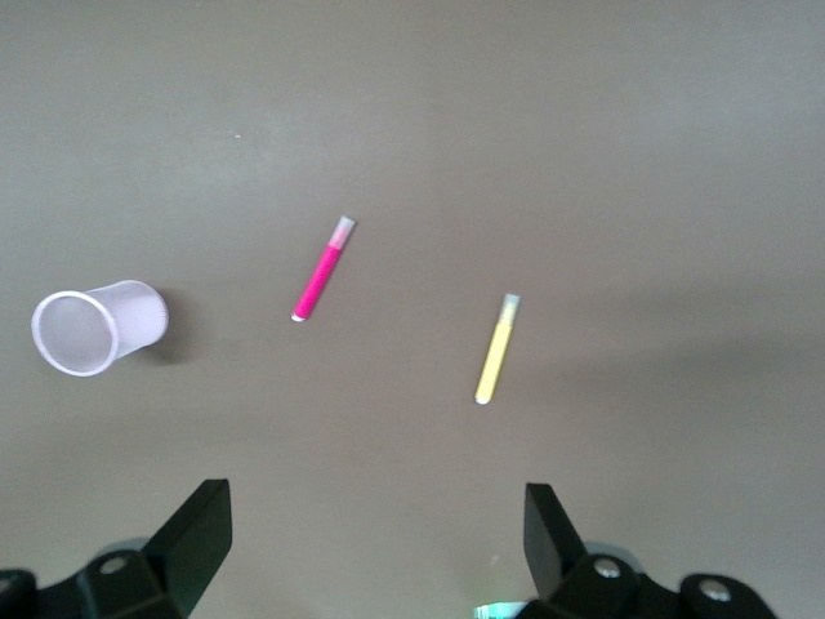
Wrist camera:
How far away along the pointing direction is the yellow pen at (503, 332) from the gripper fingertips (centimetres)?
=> approx. 41.1 centimetres
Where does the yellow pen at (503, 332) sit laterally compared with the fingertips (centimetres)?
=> 11.5 centimetres to the right
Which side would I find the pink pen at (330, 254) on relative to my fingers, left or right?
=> left
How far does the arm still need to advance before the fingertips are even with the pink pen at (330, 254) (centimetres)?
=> approx. 41.5 centimetres
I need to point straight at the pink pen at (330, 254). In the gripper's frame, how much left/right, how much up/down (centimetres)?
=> 8.2 centimetres to the left; 7.7 centimetres up
